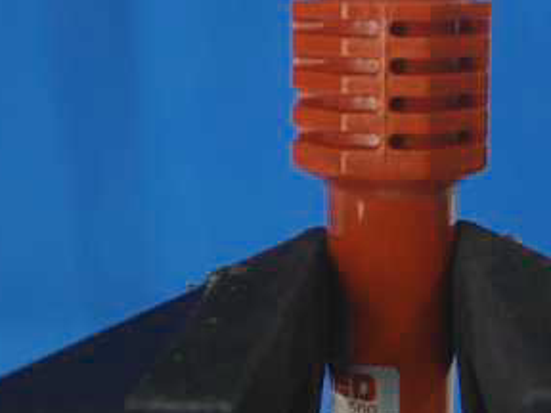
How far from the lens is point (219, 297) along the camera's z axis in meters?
0.121

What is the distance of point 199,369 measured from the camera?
0.316 feet

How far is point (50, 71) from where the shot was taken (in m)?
0.281

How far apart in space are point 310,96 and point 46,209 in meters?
0.143

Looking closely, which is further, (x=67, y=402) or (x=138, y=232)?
(x=138, y=232)

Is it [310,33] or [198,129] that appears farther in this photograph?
[198,129]

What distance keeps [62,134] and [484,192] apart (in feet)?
0.317

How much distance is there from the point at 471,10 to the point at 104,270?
0.514 ft

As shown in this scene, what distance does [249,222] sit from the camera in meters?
0.287

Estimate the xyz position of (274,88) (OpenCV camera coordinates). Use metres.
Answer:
(0.000, -0.027, 0.281)

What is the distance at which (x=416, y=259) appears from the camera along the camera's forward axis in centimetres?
15.2

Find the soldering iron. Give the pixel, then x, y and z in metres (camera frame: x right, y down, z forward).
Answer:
(391,201), at (0.014, -0.001, 0.151)

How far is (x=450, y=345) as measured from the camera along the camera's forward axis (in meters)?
0.155

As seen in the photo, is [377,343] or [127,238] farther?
[127,238]

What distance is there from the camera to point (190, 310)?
11.6 cm

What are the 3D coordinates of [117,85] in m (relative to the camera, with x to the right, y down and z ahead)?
(-0.035, -0.027, 0.281)

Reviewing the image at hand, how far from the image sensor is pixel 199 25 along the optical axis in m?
0.279
